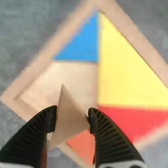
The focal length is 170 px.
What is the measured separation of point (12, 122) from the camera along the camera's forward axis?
6.66 inches

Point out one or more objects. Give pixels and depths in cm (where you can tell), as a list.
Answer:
- blue triangle [80, 46]: 12.5 cm
- square wooden tray [127, 28]: 11.8 cm
- large yellow triangle [127, 77]: 13.4 cm
- pale wooden triangle [68, 119]

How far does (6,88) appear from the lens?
0.152m

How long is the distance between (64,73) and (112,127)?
2.45 inches

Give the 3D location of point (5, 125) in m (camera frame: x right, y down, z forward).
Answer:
(-0.079, 0.042, 0.171)

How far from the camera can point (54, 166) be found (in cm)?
19.5

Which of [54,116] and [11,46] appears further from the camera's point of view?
[11,46]

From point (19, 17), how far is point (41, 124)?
7.9 centimetres

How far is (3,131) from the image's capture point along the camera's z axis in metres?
0.175

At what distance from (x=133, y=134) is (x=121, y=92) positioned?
0.047 m

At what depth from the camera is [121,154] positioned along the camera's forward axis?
0.083m

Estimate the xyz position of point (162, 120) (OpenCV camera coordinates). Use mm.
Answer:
(70, 32, 152)

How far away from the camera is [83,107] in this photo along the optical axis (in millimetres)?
156

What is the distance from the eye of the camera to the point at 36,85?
0.148m

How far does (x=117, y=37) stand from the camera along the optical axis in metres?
0.121

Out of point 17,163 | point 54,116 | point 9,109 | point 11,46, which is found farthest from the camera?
point 9,109

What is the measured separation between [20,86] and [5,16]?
0.056 metres

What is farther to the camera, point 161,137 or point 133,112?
point 161,137
